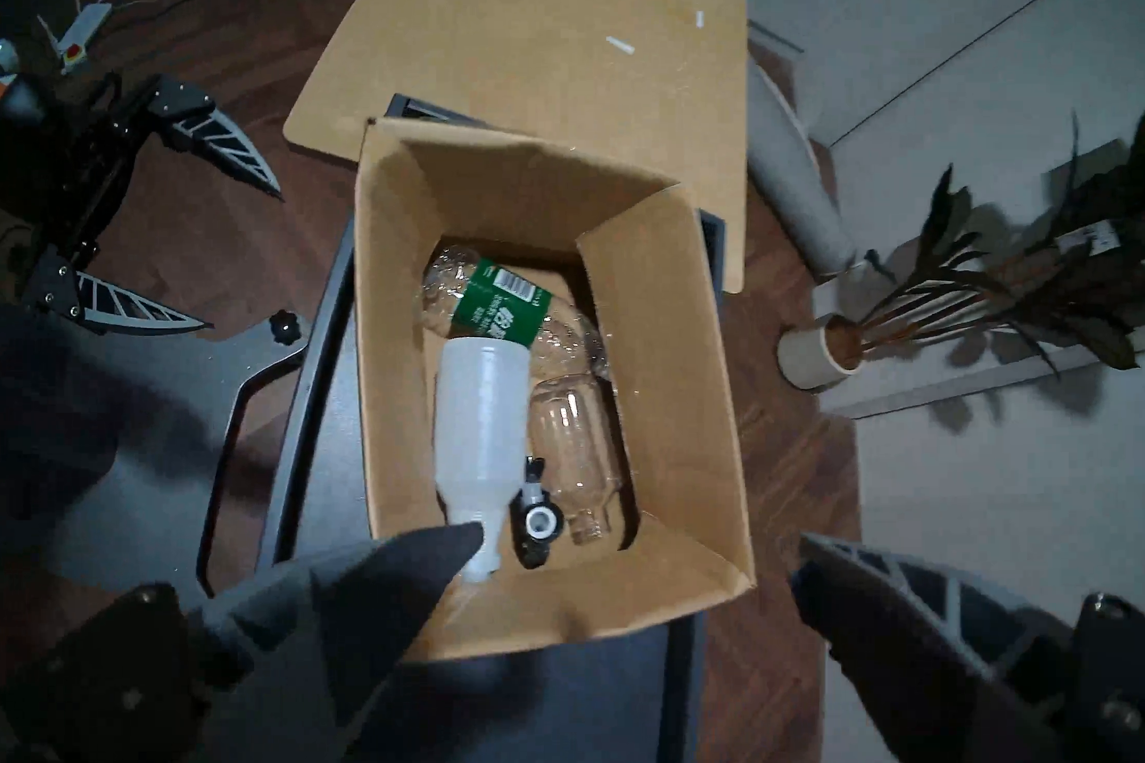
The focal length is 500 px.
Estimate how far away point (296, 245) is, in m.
1.146
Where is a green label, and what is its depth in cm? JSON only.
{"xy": [503, 305], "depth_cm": 39.7}
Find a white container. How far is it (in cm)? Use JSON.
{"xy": [806, 362], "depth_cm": 169.8}
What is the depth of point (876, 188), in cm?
205.6
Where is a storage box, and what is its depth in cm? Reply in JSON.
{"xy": [544, 202], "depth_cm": 38.7}
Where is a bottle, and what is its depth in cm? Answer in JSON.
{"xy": [568, 415], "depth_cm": 43.1}
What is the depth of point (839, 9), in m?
2.017
